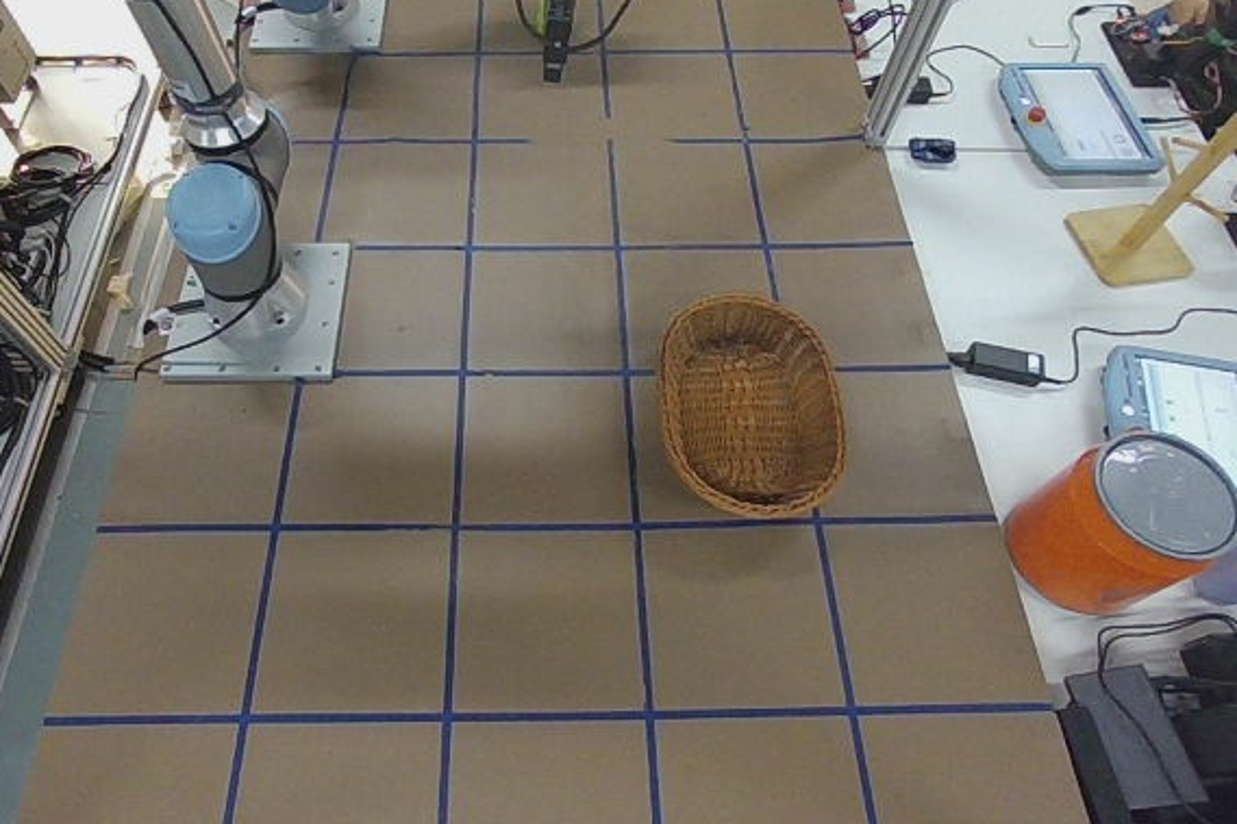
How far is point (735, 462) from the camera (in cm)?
108.8
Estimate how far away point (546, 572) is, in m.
1.033
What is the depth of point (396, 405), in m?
1.159
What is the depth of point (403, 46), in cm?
155.6
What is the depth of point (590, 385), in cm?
117.4
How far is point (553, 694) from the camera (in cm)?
95.8
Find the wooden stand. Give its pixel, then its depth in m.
(1135, 242), 1.362 m
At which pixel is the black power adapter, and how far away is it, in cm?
(979, 357), 126.1 cm
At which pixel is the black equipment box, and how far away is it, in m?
(1155, 755), 0.902 m
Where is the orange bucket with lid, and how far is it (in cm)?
(1125, 520), 92.1 cm
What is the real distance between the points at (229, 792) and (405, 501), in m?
0.395
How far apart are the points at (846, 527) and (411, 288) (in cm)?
72.8
